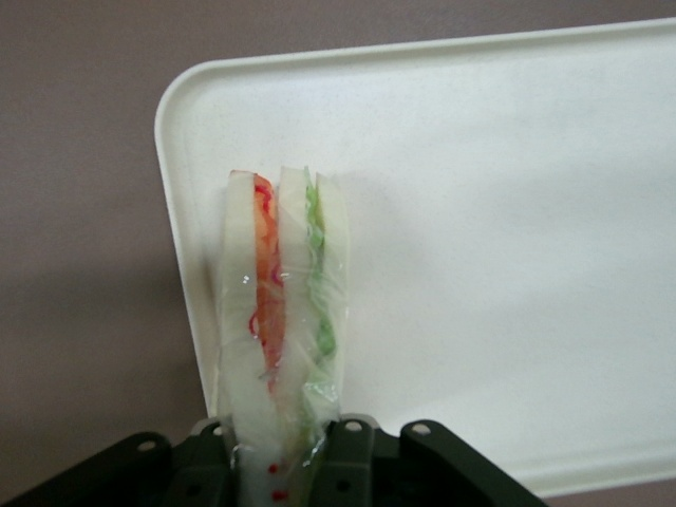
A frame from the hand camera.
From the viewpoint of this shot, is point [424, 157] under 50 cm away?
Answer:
yes
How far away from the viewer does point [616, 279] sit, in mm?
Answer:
239 mm
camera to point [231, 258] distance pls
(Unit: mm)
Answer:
156 mm
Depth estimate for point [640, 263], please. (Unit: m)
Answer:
0.238 m
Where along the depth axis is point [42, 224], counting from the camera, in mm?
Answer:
212 mm
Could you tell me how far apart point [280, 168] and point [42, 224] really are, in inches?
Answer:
5.0 in
